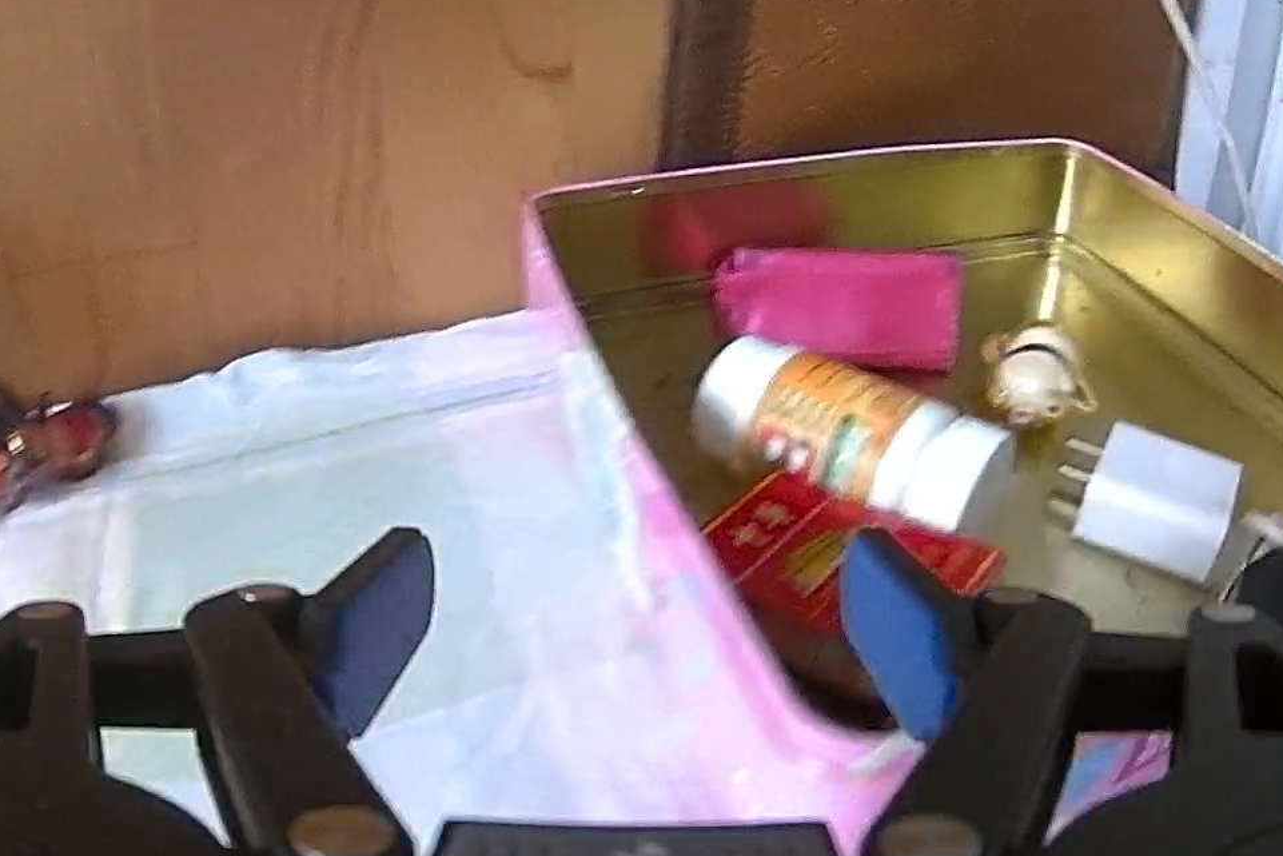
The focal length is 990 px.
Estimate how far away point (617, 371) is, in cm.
43.2
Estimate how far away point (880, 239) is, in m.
0.505
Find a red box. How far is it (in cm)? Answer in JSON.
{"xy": [779, 538], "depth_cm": 29.6}
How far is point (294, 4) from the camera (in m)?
0.382
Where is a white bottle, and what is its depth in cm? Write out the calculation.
Location: (772, 405)
Edges: (835, 493), (871, 374)
Size in the image = √((871 - 835)² + (493 - 374)²) = 124 px
True size ≈ 4.2 cm
Depth = focal length · true size / size in the image = 990 · 4.2 / 124 = 33.5 cm
